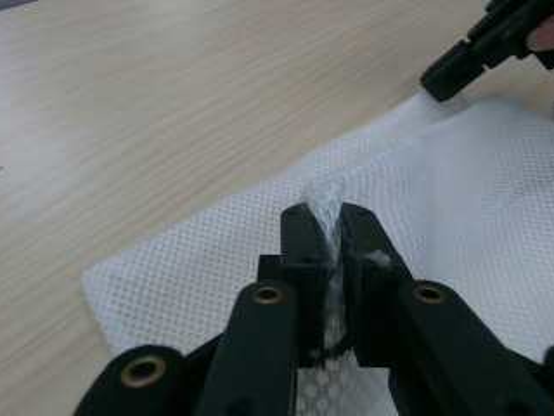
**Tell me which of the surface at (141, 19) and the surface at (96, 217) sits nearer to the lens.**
the surface at (96, 217)

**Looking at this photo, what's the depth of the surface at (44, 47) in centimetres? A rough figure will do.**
34 cm

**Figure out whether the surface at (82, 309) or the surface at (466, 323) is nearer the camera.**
the surface at (466, 323)

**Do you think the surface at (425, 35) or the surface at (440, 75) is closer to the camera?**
the surface at (440, 75)

